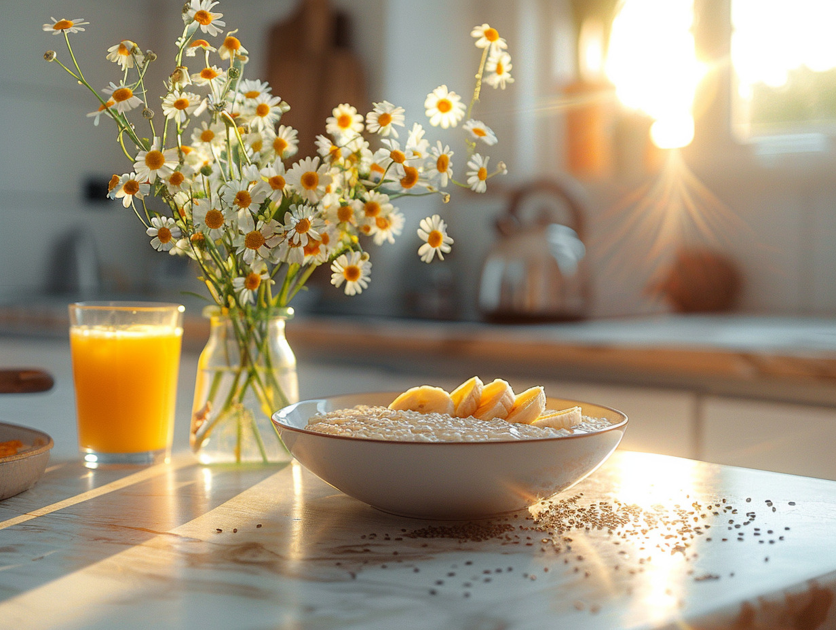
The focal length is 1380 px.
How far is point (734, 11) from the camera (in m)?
2.065
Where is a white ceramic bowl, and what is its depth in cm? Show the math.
Location: (446, 463)
Endpoints: (288, 447), (596, 468)
Apparent size = √((596 - 288)² + (468 - 447)²) = 309 px
Physical size ≈ 17.6 cm
Distance = focal length · physical size / apparent size = 1380 · 17.6 / 309 = 78.6 cm
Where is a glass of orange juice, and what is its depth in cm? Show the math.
Location: (125, 379)
Endpoints: (125, 463), (126, 302)
Apparent size = √((126 - 125)² + (463 - 302)²) = 161 px
Physical size ≈ 11.1 cm
Distance = focal length · physical size / apparent size = 1380 · 11.1 / 161 = 95.1 cm
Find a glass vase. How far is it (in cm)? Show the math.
Location: (242, 387)
Endpoints: (231, 463), (256, 312)
Apparent size = √((256 - 231)² + (463 - 312)²) = 153 px
Physical size ≈ 10.6 cm
Distance = focal length · physical size / apparent size = 1380 · 10.6 / 153 = 95.6 cm
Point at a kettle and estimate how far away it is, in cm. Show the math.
Location: (537, 258)
Endpoints: (524, 320), (551, 180)
Apparent size = √((551 - 524)² + (320 - 180)²) = 143 px
Physical size ≈ 19.0 cm
Distance = focal length · physical size / apparent size = 1380 · 19.0 / 143 = 183.4 cm
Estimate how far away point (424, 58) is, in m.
2.253
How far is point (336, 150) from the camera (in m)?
0.932
